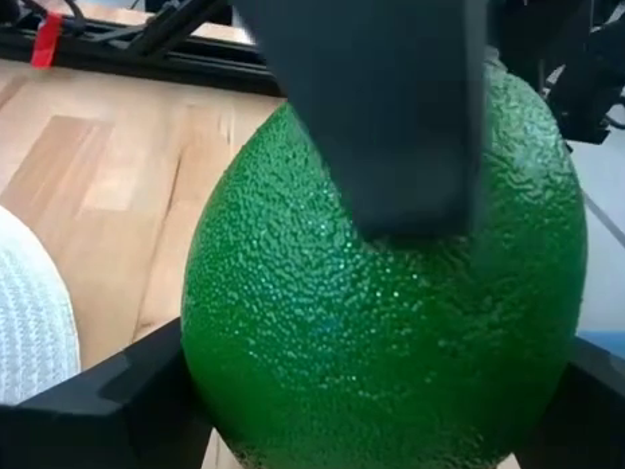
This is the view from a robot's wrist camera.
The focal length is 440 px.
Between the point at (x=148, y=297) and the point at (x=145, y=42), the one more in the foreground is the point at (x=148, y=297).
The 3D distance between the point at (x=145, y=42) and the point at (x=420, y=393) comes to 38 centimetres.
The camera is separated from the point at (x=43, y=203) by 24 centimetres.
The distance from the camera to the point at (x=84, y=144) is 28 centimetres.
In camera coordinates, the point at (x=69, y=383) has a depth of 6 centimetres.
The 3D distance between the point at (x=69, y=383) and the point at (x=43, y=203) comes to 21 centimetres.
